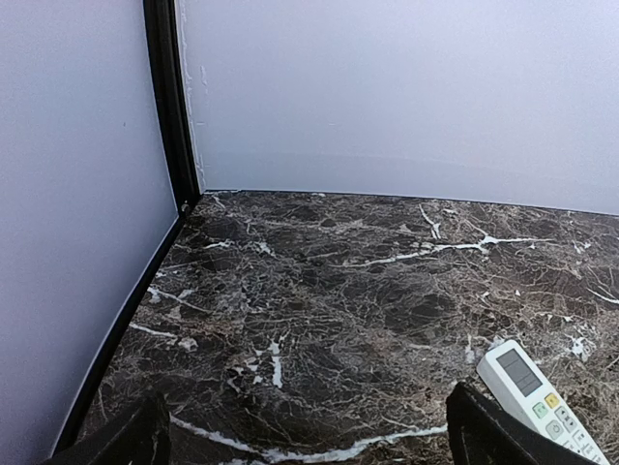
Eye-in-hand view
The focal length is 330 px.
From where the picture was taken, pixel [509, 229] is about 35.5 centimetres away.
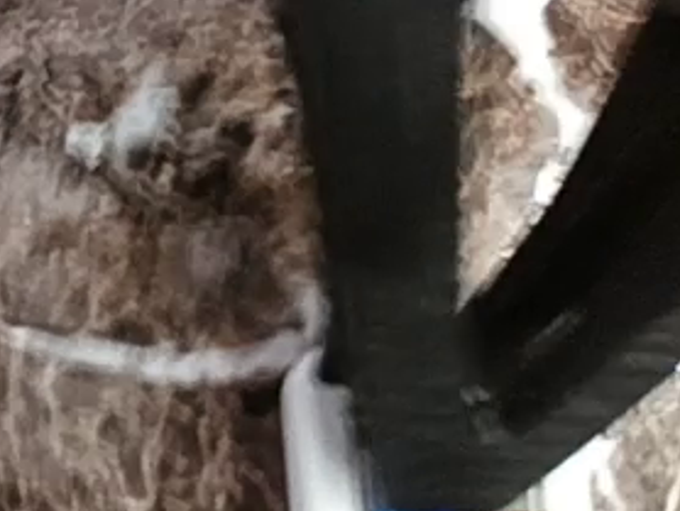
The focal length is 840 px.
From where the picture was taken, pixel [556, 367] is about 7.8 centimetres away.
